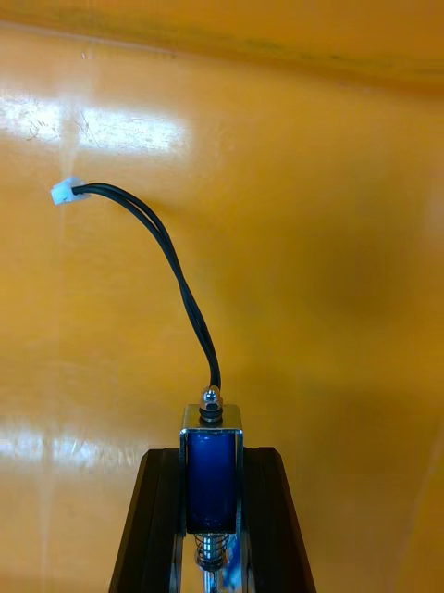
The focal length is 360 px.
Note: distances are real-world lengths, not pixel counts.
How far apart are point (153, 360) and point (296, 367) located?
52 millimetres

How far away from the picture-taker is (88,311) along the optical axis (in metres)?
0.13

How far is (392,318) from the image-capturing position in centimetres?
12.8

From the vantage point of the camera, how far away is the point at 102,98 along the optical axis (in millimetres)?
112

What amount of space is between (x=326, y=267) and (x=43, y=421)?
120 millimetres

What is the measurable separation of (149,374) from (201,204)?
0.06m

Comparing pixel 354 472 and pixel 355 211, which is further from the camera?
pixel 354 472

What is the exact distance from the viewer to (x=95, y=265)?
0.407 ft

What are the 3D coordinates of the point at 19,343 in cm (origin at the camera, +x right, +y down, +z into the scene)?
(-7.0, 2.0, 13.1)

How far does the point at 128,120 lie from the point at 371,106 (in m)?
0.08

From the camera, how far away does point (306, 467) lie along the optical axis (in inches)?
5.63

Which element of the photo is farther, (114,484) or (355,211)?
(114,484)

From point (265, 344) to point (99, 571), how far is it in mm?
127

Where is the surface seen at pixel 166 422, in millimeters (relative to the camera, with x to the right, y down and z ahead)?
(-18, 51, 139)

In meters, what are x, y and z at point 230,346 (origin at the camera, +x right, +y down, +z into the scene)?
(0.006, 0.021, 0.131)

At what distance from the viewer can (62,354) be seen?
0.13 metres

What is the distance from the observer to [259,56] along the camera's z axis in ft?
0.36

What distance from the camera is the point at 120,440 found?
0.461ft

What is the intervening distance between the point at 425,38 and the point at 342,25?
0.03m

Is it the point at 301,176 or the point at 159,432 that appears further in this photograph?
the point at 159,432

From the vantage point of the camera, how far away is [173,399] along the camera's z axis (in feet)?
0.45
